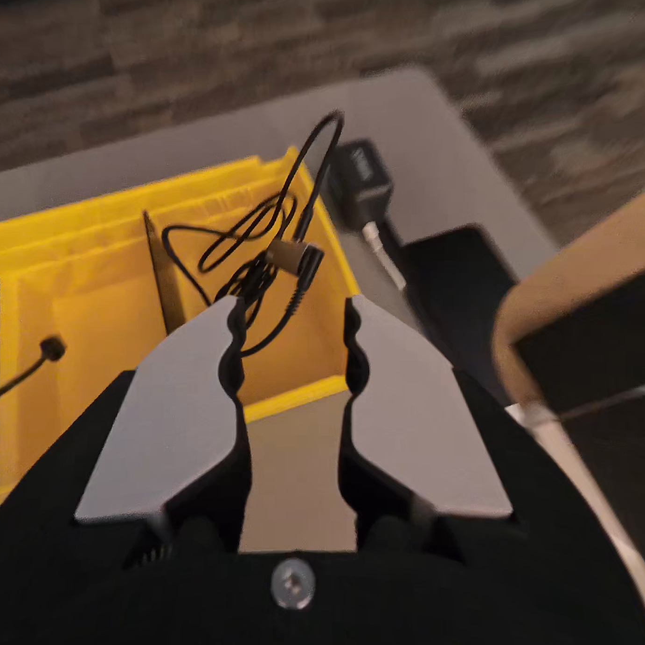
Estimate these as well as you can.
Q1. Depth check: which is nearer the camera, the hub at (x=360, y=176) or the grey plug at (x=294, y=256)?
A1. grey plug

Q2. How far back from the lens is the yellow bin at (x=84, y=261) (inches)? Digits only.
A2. 13.6

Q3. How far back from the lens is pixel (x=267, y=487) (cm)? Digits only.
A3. 31.6

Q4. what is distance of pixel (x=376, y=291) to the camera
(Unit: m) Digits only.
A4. 0.395

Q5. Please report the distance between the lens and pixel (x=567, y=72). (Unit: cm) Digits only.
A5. 168.7

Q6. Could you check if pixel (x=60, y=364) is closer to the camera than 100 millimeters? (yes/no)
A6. no

